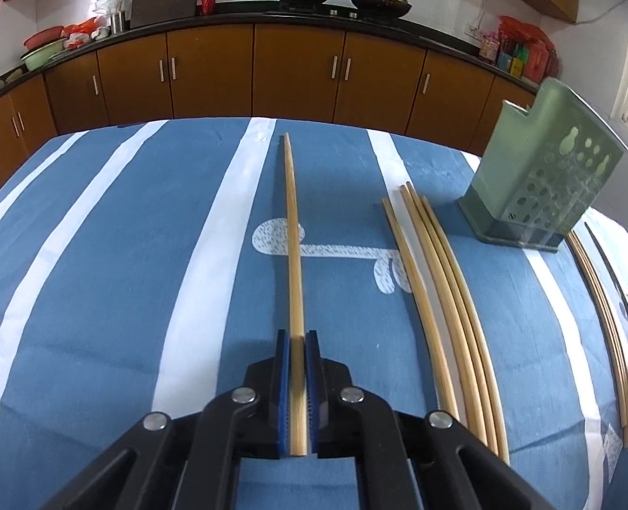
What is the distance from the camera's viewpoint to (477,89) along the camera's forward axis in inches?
43.81

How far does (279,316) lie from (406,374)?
7.0 centimetres

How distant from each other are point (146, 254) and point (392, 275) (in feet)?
0.494

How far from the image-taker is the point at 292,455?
94 mm

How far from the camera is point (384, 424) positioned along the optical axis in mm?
60

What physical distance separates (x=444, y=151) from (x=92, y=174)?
393 millimetres

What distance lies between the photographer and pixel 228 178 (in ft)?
0.699

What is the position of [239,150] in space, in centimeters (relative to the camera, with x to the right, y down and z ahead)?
(-6.7, -9.6, 24.4)

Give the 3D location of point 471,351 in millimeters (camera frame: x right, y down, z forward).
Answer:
(87, 51, 134)

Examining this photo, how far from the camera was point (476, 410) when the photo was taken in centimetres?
11.0

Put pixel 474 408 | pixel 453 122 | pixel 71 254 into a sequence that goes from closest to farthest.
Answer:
pixel 474 408
pixel 71 254
pixel 453 122

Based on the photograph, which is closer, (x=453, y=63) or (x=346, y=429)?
(x=346, y=429)

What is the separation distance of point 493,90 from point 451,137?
0.389m

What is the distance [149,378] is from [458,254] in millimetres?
208

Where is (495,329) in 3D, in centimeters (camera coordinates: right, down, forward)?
(11.5, 4.5, 15.0)

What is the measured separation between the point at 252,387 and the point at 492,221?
211mm

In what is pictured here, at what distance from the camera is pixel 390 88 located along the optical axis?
1144mm

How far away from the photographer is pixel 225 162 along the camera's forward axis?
0.752ft

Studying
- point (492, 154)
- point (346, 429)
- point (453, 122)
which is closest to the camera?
point (346, 429)

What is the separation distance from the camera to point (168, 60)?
0.923 m

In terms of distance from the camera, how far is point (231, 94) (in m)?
1.110

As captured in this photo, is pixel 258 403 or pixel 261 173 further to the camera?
pixel 261 173

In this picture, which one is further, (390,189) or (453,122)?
(453,122)
